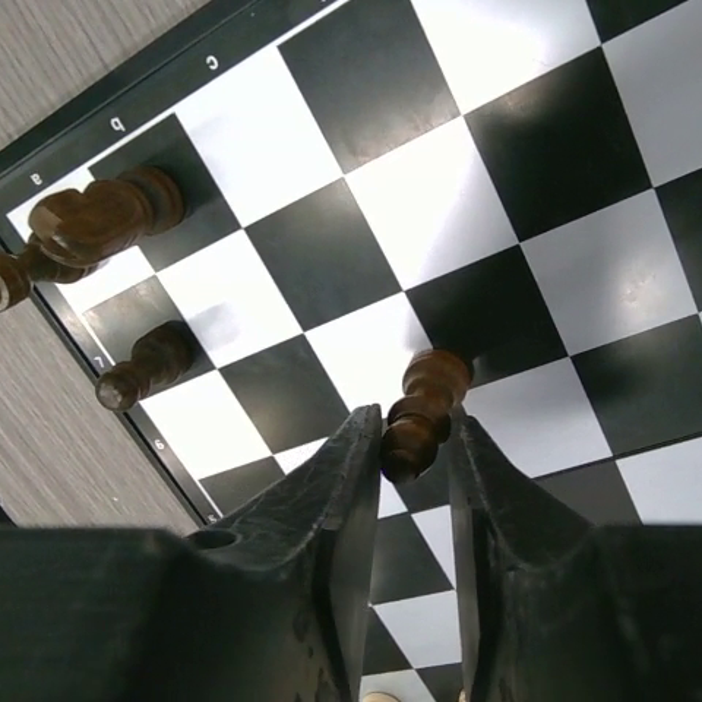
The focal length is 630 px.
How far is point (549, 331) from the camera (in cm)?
15.7
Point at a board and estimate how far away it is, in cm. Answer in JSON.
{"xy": [560, 189], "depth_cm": 14.2}
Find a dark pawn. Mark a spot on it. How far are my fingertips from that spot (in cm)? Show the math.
Where the fingertips would meet: pixel (411, 424), depth ≈ 14.9 cm
Dark pawn: pixel (164, 350), depth ≈ 17.7 cm
Forward = object depth − fingertip depth = 17.7 − 14.9 = 2.8 cm
Right of the fingertips ≈ -7.0 cm
Down from the fingertips ≈ -1.8 cm
Distance = √(forward² + right² + down²) = √(2.8² + (-7.0)² + (-1.8)²) = 7.8 cm
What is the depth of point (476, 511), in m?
0.085
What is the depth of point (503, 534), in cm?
7.5
